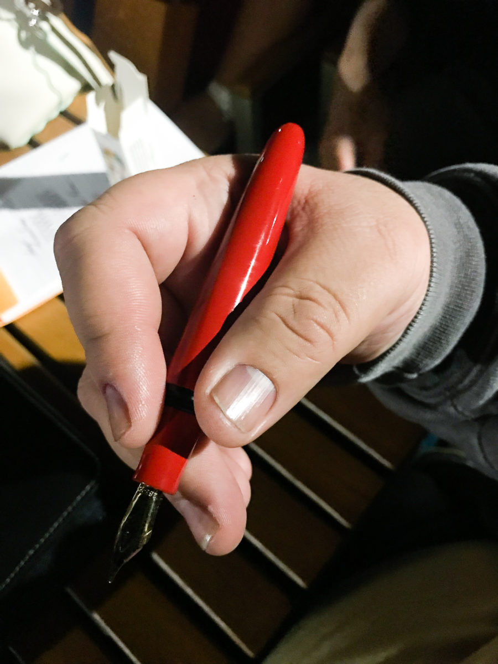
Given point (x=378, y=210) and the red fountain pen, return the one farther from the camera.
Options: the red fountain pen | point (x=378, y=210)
point (x=378, y=210)
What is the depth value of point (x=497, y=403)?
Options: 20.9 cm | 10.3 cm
20.9 cm
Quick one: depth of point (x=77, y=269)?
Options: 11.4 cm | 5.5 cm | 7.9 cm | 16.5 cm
16.5 cm
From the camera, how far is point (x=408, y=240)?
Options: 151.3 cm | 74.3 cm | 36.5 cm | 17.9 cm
17.9 cm
